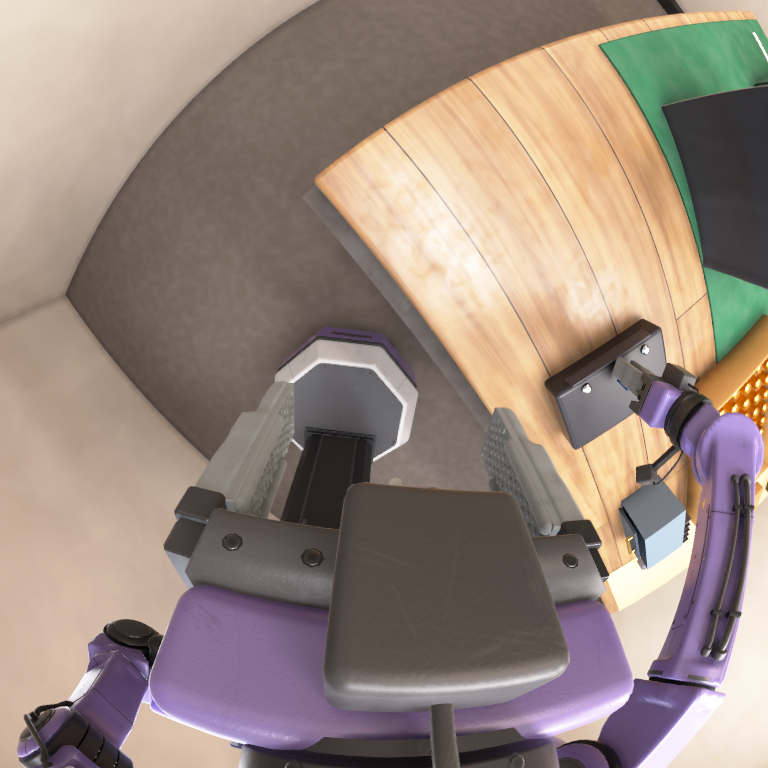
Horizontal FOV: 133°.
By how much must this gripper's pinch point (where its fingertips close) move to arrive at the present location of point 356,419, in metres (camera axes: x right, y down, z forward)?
(-0.096, 0.101, 0.940)

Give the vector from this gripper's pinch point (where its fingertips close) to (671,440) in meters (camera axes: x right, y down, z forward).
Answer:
(0.321, 0.047, 0.114)

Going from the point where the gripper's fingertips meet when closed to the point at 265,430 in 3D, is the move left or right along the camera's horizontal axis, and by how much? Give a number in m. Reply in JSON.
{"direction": "left", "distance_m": 0.047}

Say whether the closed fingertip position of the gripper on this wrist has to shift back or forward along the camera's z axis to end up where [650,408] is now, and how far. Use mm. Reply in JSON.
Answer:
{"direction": "forward", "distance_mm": 134}

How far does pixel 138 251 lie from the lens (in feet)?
3.428

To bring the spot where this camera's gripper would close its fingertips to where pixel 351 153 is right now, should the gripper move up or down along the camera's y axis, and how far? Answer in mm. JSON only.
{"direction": "up", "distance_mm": 306}

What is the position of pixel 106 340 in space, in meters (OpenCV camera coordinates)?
(-1.369, -0.215, 1.220)

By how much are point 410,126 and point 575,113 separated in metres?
0.242

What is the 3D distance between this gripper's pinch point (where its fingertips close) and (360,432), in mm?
978

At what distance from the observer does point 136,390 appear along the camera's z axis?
1326 mm

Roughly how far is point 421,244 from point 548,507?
37.4 cm

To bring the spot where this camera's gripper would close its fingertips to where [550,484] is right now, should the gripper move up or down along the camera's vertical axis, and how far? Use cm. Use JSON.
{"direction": "down", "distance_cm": 1.8}

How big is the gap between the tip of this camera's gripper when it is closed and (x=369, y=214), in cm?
32.2

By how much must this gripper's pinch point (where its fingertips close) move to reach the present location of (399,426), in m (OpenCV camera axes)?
(0.048, 0.126, 0.951)

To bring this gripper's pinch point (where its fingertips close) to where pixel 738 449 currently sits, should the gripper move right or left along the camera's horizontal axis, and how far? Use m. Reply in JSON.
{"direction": "right", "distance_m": 0.327}

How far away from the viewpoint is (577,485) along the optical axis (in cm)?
59.2

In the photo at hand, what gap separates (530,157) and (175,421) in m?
1.712

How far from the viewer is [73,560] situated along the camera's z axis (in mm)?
660

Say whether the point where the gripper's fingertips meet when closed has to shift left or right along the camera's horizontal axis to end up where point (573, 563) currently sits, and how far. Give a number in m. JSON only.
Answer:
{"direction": "right", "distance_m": 0.042}

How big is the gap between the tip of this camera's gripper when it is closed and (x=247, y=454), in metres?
0.075
